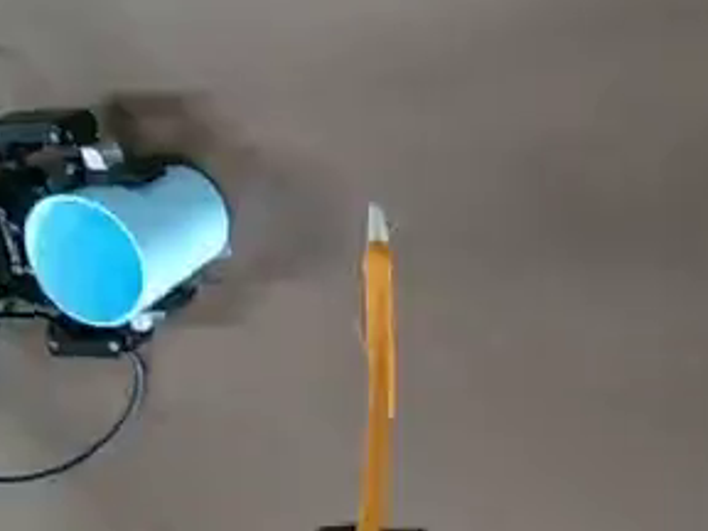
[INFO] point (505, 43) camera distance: 42.3 centimetres
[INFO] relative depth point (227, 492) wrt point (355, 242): 12.9 centimetres
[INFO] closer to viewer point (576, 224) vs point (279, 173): point (576, 224)
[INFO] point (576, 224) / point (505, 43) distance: 9.0 centimetres
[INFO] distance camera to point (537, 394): 48.5 centimetres
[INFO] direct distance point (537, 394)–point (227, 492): 24.5 centimetres
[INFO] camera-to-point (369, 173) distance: 48.6 centimetres
